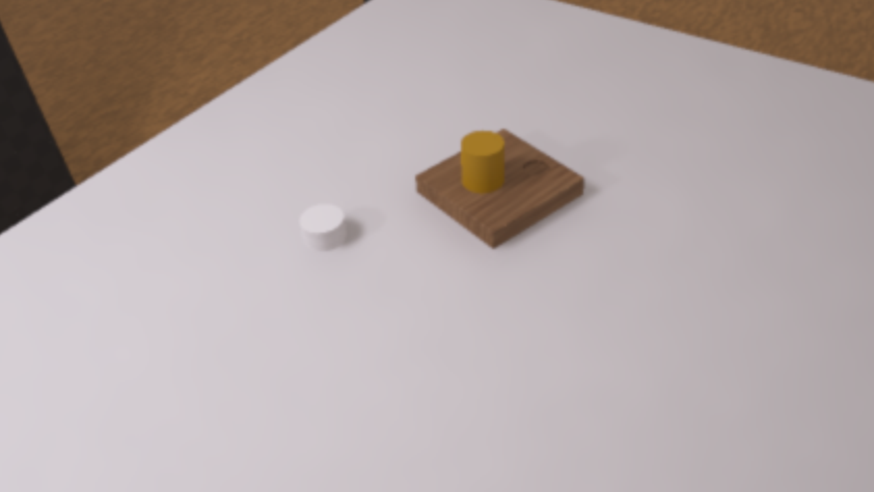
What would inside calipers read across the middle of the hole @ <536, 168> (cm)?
2.7 centimeters
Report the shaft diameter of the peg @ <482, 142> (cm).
4.3 centimeters
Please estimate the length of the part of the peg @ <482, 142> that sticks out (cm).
4.7 centimeters
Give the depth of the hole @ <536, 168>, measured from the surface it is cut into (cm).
0.3 centimeters
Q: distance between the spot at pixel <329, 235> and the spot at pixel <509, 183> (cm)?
19.2 centimeters
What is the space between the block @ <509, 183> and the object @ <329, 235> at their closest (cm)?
9.1 centimeters
